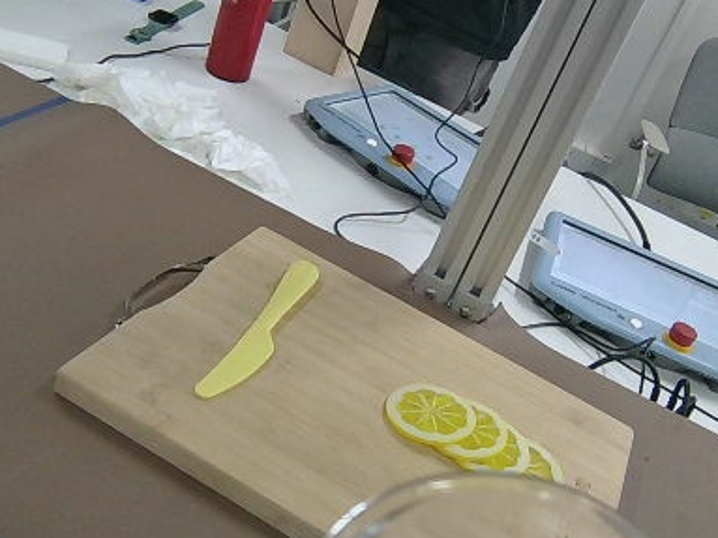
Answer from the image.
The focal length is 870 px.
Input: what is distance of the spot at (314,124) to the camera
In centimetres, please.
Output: The camera is 115.3 centimetres from the spot at (314,124).
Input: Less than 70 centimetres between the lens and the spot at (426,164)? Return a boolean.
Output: False
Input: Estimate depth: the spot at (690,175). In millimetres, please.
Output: I'd say 2171 millimetres.
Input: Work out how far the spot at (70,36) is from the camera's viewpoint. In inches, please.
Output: The depth is 45.4 inches.
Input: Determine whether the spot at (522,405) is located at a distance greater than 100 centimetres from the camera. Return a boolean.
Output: False
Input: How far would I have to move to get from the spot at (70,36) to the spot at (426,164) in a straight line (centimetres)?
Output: The distance is about 50.0 centimetres.
